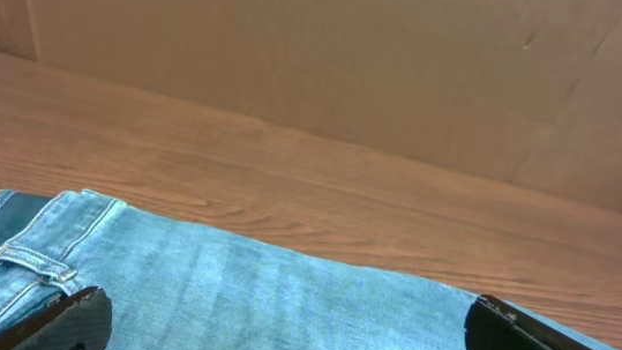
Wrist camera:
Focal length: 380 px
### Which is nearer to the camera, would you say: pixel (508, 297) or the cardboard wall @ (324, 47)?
Going with pixel (508, 297).

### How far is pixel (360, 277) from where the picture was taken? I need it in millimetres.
That's 314 mm.

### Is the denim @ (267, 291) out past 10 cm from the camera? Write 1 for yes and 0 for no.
1

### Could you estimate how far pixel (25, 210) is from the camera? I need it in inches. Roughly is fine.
The depth is 10 in.

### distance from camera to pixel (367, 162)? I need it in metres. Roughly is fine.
The camera is 0.58 m from pixel (367, 162).

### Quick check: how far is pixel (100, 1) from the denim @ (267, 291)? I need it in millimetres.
Approximately 507 mm.

